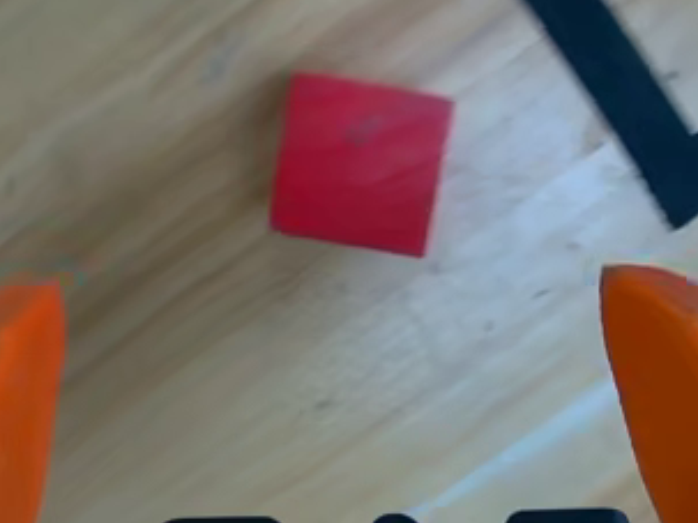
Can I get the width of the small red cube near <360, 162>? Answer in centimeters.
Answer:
3.9 centimeters
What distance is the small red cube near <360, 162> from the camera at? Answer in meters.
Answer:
0.222 meters
